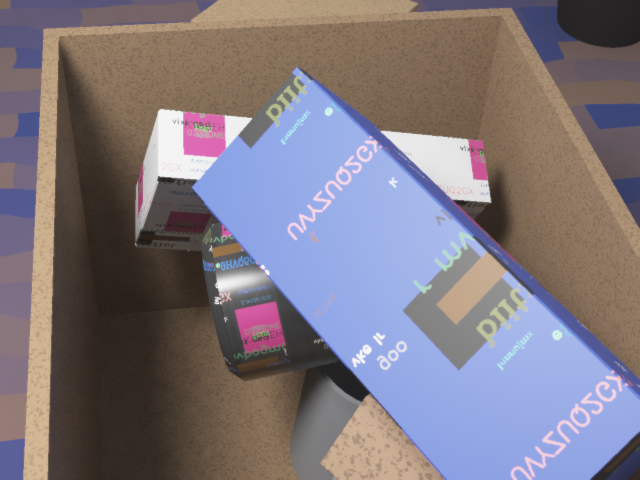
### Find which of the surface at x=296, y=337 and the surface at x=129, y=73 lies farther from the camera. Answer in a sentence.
It would be the surface at x=129, y=73.

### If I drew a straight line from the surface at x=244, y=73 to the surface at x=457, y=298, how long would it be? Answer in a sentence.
It comes to 25.1 cm.

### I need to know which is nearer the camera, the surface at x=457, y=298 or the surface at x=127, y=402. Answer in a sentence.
The surface at x=457, y=298 is closer.

